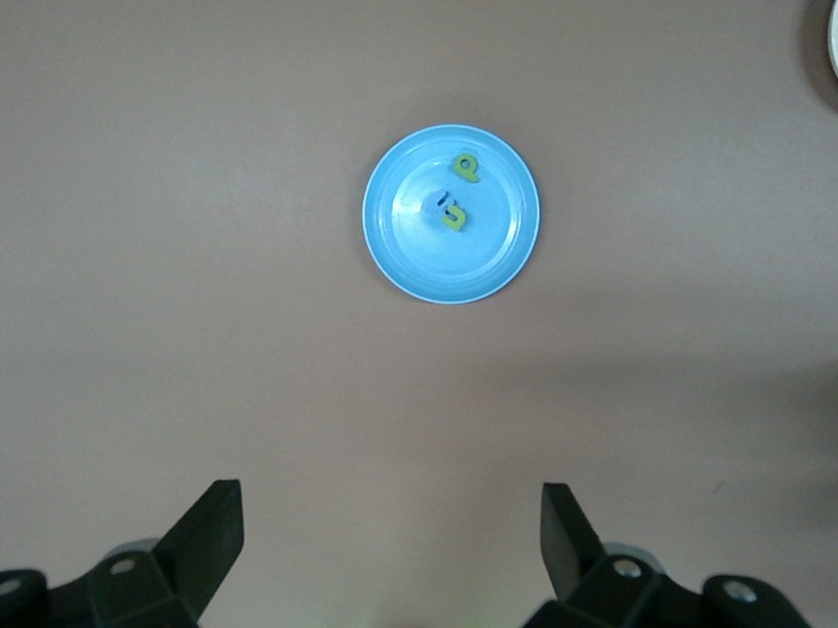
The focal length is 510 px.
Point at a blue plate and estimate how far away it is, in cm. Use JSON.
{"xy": [452, 195], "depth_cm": 58.9}
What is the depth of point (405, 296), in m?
0.618
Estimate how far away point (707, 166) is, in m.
0.581
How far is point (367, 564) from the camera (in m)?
0.681
